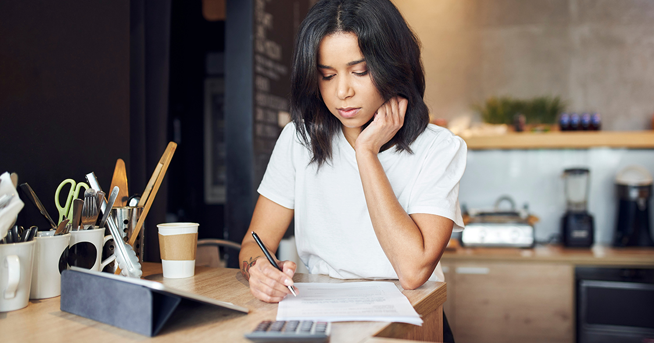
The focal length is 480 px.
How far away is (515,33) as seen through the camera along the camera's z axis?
3456 mm

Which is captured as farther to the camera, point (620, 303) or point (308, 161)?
point (620, 303)

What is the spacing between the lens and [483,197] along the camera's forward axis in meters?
3.50

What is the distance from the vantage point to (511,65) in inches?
136

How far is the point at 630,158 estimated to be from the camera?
129 inches

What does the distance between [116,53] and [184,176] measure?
3.11 m

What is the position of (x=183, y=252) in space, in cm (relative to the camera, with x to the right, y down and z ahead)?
(-34, 19, 114)

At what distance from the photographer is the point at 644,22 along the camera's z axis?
10.7 ft

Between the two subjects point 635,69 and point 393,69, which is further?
point 635,69

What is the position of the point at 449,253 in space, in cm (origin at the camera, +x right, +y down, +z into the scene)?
(72, 49, 286)

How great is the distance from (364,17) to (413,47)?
17cm

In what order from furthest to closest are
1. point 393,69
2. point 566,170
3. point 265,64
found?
point 566,170 > point 265,64 > point 393,69

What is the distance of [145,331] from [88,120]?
77 cm

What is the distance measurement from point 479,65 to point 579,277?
1616 millimetres

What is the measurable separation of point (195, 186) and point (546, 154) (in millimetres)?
2950

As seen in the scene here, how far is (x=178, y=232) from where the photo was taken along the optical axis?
1.14 m

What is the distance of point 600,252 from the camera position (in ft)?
9.42

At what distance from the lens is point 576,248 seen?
3.04 metres

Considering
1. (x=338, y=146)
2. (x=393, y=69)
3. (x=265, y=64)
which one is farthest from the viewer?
(x=265, y=64)

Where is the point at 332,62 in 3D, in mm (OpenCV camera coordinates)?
(14, -266, 1170)

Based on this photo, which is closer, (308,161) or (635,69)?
(308,161)

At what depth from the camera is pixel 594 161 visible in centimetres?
331

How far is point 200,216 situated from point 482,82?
106 inches
